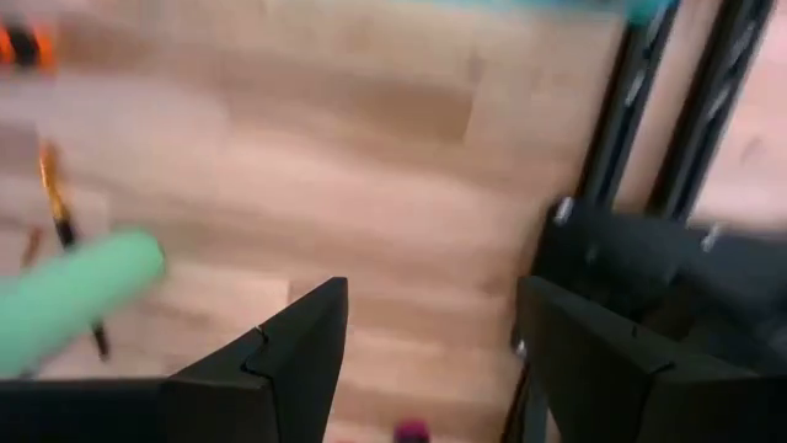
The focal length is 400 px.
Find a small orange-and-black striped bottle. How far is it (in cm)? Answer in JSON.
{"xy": [26, 41], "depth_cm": 25.4}
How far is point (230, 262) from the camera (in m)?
0.315
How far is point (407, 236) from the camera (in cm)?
30.6
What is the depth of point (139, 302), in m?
0.326
